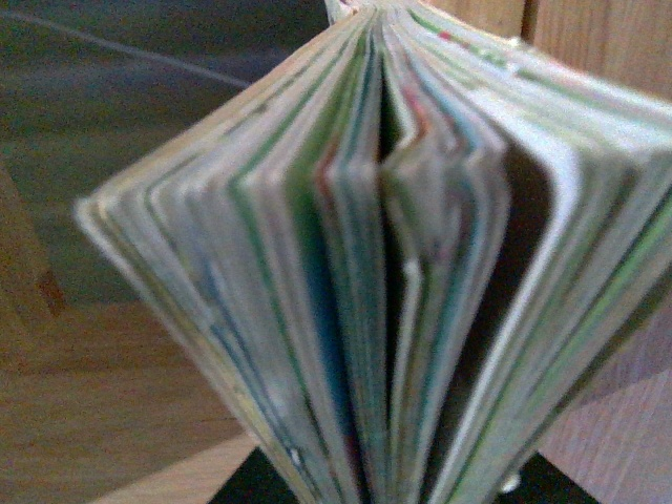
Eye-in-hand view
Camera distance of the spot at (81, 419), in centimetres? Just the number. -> 33.5
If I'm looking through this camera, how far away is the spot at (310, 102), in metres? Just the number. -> 0.072
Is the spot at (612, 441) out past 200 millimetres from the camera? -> no
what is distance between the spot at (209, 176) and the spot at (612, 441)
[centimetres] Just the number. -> 16.5
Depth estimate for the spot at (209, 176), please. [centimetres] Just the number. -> 5.3
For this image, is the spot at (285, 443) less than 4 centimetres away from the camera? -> no
